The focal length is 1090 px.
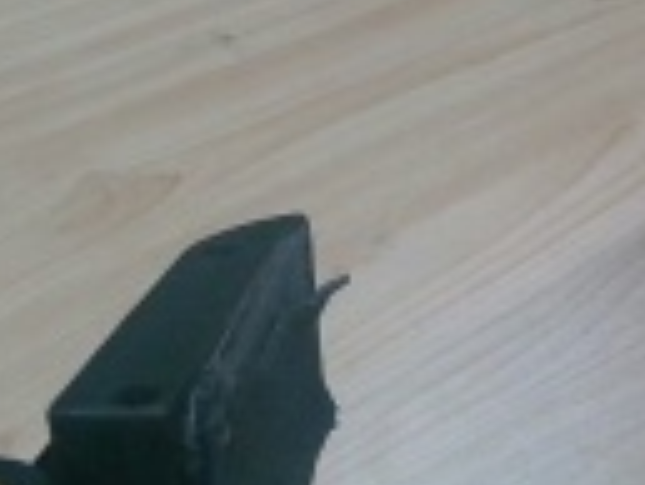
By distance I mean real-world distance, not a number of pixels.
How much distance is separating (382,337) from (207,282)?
20.8 centimetres

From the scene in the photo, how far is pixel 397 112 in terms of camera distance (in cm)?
36.9

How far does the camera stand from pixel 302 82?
1.260 ft

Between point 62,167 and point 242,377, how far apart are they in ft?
0.941

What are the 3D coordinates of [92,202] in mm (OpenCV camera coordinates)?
(-66, -11, 349)

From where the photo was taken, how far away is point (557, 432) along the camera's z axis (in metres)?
0.274

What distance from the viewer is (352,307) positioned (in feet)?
1.020

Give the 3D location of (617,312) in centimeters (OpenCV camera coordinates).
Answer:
(8.4, 2.0, 30.0)

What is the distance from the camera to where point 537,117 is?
363mm

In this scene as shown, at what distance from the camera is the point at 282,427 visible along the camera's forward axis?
95 mm

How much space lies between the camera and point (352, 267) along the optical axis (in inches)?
12.65

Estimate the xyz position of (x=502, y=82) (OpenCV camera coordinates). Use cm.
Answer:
(6.3, -5.5, 37.8)

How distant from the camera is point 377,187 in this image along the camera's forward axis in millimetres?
344

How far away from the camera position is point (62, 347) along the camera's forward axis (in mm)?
310

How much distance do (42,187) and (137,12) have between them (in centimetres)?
9.4

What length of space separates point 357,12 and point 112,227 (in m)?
0.130

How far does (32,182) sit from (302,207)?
8.3 cm

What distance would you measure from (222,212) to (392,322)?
0.068m
